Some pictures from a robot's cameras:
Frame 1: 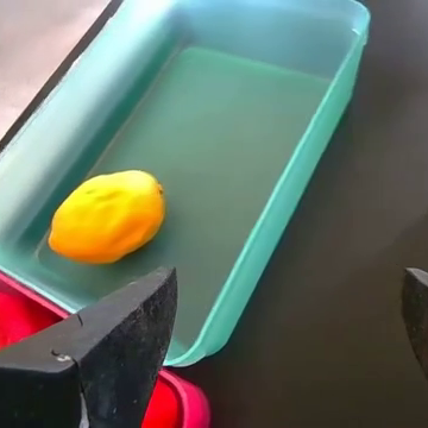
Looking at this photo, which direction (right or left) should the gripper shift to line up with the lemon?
Left
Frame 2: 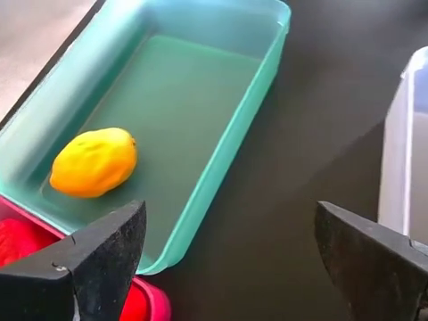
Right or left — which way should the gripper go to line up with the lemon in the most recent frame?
Left
